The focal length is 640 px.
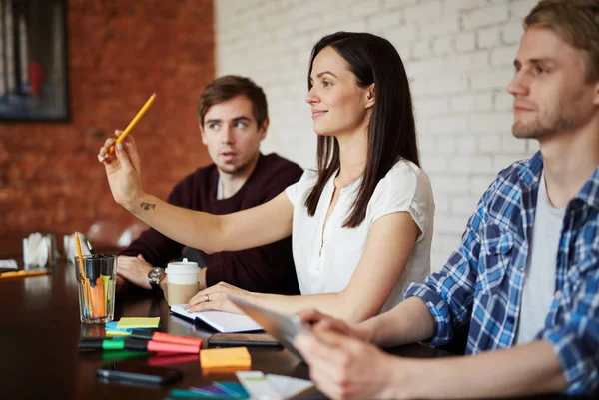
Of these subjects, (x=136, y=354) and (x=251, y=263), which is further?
(x=251, y=263)

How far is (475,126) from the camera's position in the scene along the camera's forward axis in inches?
108

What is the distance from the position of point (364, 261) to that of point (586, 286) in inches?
21.4

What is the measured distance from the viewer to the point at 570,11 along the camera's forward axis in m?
1.16

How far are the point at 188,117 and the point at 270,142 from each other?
787 mm

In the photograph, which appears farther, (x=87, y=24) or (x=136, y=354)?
(x=87, y=24)

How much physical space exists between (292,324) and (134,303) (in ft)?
2.66

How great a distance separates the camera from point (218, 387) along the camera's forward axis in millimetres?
976

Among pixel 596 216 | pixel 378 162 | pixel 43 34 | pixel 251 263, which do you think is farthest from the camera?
pixel 43 34

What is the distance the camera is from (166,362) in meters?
1.11

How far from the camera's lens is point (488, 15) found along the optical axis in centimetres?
266

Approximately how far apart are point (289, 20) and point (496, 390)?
3.53 m

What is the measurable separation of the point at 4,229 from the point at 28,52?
1169 mm

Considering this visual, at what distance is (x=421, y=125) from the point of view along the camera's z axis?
3.02m

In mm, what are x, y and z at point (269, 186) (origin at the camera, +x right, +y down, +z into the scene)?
(-110, -49, 2309)

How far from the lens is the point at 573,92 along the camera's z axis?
1.15m

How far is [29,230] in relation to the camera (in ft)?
13.7

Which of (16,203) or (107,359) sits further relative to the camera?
(16,203)

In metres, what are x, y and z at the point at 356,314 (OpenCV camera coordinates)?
(0.13, 0.25, 1.41)

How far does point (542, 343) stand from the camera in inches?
37.3

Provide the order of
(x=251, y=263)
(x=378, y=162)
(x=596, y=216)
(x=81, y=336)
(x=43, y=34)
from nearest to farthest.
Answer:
(x=596, y=216) < (x=81, y=336) < (x=378, y=162) < (x=251, y=263) < (x=43, y=34)

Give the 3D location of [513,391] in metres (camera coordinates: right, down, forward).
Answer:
(0.31, 0.27, 0.92)

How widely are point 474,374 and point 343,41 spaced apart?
1.06m
